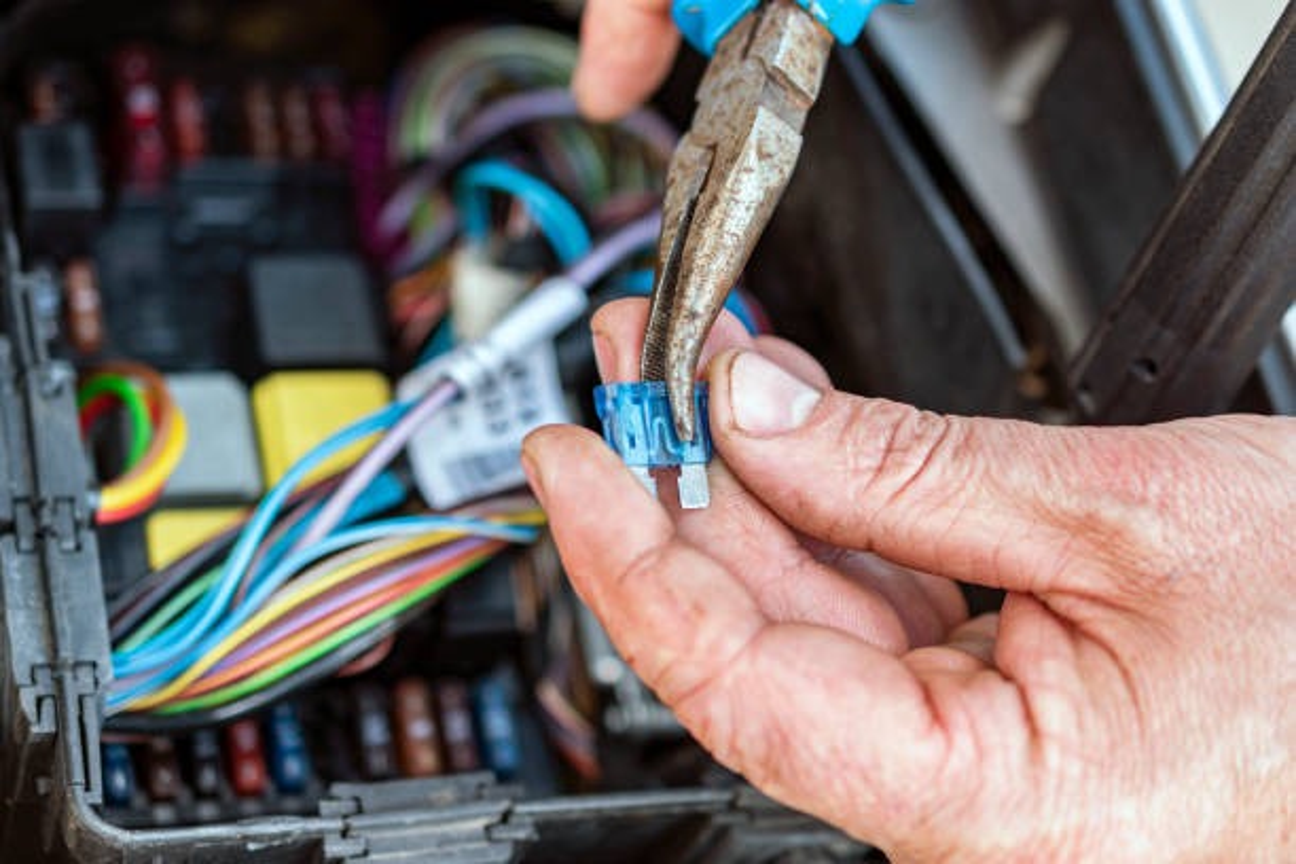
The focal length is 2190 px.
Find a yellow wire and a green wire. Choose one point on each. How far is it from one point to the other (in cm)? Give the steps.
Yellow wire: at (308, 591), depth ~ 50.2 cm
Green wire: at (320, 644), depth ~ 50.3 cm
Gap in the image plane ~ 1.3 cm
Depth gap = 50.3 - 50.2 = 0.1 cm
Straight-line distance = sqrt(gap in the image plane**2 + depth gap**2) = sqrt(1.3**2 + 0.1**2) = 1.3 cm
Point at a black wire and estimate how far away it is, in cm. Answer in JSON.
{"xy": [274, 689], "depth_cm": 49.7}
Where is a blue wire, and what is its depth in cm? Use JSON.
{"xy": [299, 564], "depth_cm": 50.2}
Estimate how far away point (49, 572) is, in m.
0.465
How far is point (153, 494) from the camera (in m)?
0.528
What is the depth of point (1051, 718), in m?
0.420
